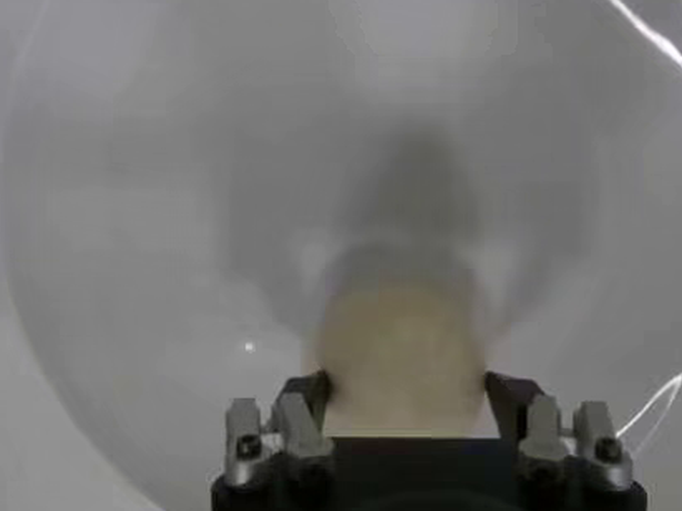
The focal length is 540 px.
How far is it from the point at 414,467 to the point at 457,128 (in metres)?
0.158

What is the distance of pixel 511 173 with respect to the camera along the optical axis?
25.3 centimetres

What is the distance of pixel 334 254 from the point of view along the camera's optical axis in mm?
250

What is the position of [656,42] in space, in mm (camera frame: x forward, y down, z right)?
(230, -95, 140)

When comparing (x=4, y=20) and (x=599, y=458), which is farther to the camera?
(x=4, y=20)

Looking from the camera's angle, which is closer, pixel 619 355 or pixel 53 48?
pixel 53 48

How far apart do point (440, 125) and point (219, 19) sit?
0.352 feet

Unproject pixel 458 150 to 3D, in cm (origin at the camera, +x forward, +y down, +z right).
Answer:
(25.1, -4.9, 5.6)

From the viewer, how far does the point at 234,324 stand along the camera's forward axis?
0.250 meters

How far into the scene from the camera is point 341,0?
0.792 feet

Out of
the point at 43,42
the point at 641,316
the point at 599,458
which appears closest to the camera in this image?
the point at 599,458

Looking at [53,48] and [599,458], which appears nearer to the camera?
[599,458]

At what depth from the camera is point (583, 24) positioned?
0.237 m

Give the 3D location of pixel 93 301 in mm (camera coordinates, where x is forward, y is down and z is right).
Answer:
(240, 20, -105)

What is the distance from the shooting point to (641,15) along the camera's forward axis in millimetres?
229

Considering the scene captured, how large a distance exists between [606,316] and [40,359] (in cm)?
25.5

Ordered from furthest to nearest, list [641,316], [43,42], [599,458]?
[641,316]
[43,42]
[599,458]

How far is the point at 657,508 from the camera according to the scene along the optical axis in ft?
0.875

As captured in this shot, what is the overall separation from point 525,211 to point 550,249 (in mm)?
22

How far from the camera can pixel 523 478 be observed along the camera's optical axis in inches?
5.70

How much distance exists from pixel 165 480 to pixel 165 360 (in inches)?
1.95

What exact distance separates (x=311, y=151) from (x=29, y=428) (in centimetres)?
17.8

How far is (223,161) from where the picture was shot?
245mm
